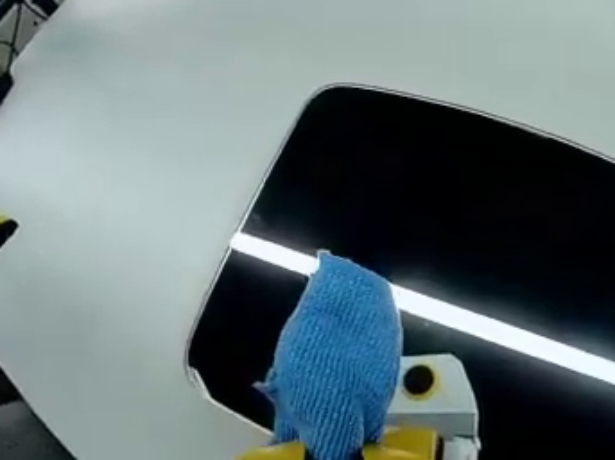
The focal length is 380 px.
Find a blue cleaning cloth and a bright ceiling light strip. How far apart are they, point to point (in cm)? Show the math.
Blue cleaning cloth: pixel (330, 385), depth: about 10.5 cm
Bright ceiling light strip: pixel (425, 306), depth: about 13.5 cm
Offset across the image: about 4.2 cm
Depth offset = 13.5 - 10.5 = 3.0 cm
Straight-line distance = sqrt(offset across the image^2 + depth offset^2) = sqrt(4.2^2 + 3.0^2) = 5.2 cm
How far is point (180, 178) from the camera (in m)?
0.192
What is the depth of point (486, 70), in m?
0.163
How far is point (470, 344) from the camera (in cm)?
12.7
